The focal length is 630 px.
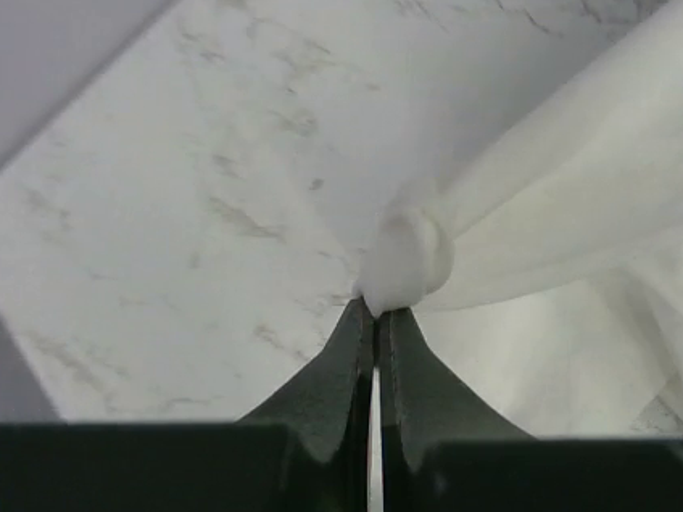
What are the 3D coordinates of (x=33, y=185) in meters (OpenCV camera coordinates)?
(-0.246, -0.056, 0.517)

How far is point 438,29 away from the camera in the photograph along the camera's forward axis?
39.7 centimetres

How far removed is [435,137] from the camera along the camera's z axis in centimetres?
40.5

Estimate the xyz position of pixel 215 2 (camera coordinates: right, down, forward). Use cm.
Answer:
(-9.0, -18.1, 44.8)

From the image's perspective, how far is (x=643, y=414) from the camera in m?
0.367

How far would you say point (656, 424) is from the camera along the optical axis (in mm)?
366

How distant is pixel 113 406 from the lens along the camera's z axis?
1.677ft

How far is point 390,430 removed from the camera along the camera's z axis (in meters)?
0.075

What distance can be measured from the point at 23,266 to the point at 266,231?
0.721 feet

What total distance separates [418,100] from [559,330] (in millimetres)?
171

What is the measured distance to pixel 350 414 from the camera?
8.1cm

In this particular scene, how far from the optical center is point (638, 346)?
36.4 cm

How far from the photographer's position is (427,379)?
94 millimetres

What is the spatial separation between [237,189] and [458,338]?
188 mm

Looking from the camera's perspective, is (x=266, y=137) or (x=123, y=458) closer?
(x=123, y=458)

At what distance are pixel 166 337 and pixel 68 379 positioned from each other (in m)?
0.101

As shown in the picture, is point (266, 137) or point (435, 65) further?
point (266, 137)

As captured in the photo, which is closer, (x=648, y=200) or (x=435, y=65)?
(x=648, y=200)

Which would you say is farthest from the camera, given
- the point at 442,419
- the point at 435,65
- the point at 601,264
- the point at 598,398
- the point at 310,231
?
the point at 310,231

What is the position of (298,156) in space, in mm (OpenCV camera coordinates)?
(-29, -69, 438)

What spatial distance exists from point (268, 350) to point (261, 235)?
0.082 metres

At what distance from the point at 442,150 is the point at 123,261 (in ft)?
0.850

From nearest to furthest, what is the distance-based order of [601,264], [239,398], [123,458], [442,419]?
[123,458] < [442,419] < [601,264] < [239,398]
